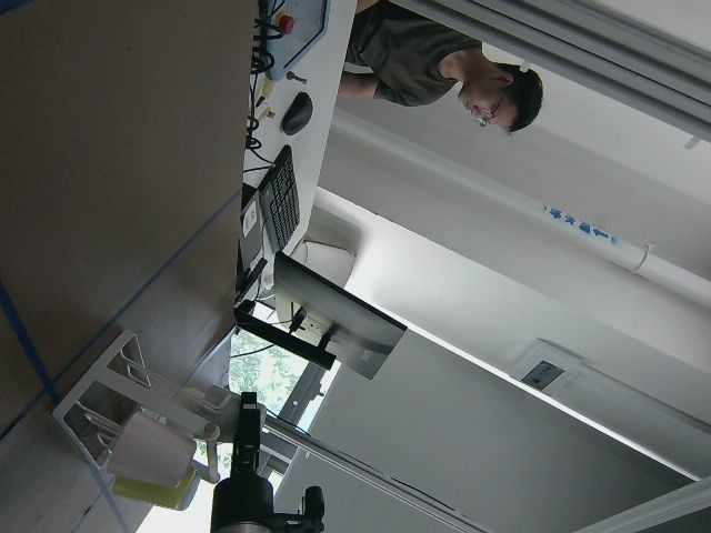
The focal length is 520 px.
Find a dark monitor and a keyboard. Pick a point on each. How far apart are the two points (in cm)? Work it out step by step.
Dark monitor: pixel (341, 324), depth: about 118.5 cm
Keyboard: pixel (278, 188), depth: about 127.9 cm
Offset across the image: about 36.5 cm
Depth offset = 127.9 - 118.5 = 9.4 cm
Straight-line distance = sqrt(offset across the image^2 + depth offset^2) = sqrt(36.5^2 + 9.4^2) = 37.7 cm
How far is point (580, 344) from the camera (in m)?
2.489
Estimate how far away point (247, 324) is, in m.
1.264
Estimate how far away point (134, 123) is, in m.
0.497
